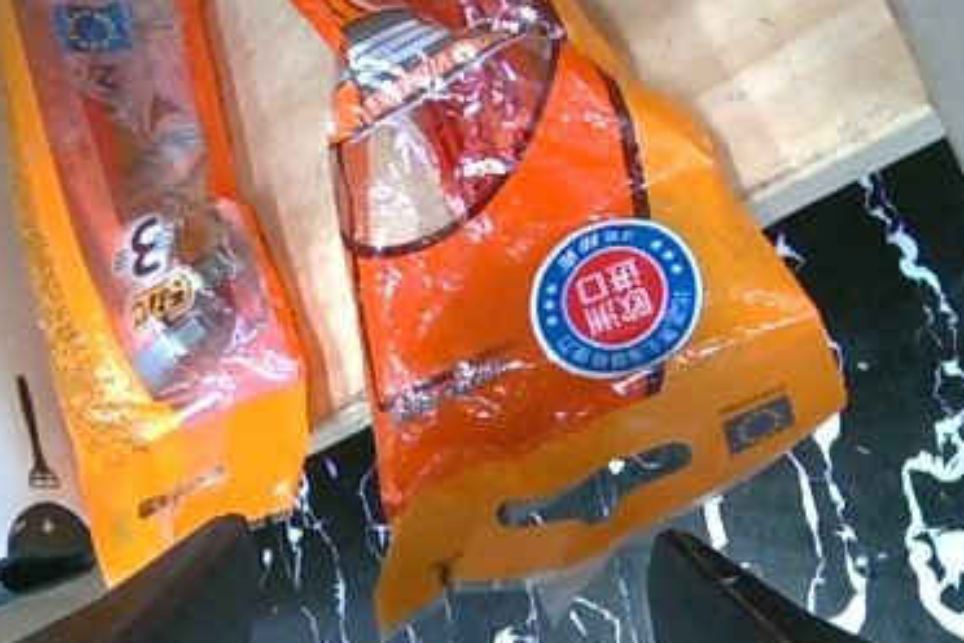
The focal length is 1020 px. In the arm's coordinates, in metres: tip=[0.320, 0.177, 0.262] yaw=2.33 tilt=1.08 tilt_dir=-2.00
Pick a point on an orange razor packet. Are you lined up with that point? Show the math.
Orange razor packet: at (164, 309)
Going straight down, the gripper lands at: (499, 551)
Offset right in the picture ≈ -0.071 m
Offset up in the picture ≈ 0.046 m
Picture right, in the arm's axes = (cos(yaw), sin(yaw)) = (cos(2.33), sin(2.33)) = (-0.688, 0.725)
Picture up, in the arm's axes = (-sin(yaw), cos(yaw)) = (-0.725, -0.688)
Move = offset right · picture right + offset up · picture up = -0.071 · (-0.688, 0.725) + 0.046 · (-0.725, -0.688) = (0.015, -0.083) m
Target = tip + move = (0.320, 0.177) + (0.015, -0.083) = (0.335, 0.094) m
Length of the move = √(0.015² + (-0.083)²) = 0.084 m
Lined up (within 0.02 m)? 0.084 ≥ 0.02, so no
